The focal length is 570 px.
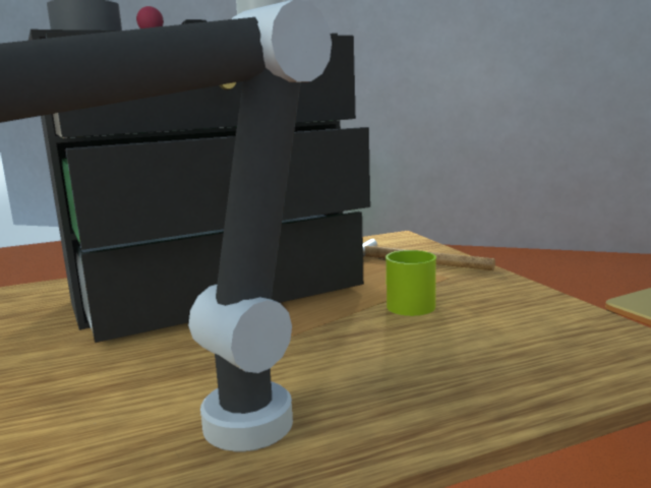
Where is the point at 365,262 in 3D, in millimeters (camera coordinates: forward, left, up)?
(1245, -88, -41)

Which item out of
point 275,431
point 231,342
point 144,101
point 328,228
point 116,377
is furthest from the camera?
point 328,228

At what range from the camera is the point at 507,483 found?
176.6 centimetres

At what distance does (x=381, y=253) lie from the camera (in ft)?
4.122

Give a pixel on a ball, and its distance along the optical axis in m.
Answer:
(150,17), 0.912 m

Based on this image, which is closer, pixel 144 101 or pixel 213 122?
pixel 144 101

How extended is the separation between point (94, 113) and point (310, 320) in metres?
0.455

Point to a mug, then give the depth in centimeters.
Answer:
(411, 282), 92.8 centimeters

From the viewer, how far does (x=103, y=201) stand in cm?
79.4

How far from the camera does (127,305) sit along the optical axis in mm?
869

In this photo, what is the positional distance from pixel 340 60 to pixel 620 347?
2.052 ft

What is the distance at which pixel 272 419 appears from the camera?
0.600m

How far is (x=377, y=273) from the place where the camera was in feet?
3.822

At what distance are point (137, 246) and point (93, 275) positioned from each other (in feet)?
0.247

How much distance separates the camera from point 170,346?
86.6cm

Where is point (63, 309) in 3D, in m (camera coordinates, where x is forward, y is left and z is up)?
(1.039, 0.479, -0.120)

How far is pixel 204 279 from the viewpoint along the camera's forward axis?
0.919m

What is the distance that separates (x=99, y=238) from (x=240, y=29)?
1.336ft

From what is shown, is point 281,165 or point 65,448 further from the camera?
point 65,448
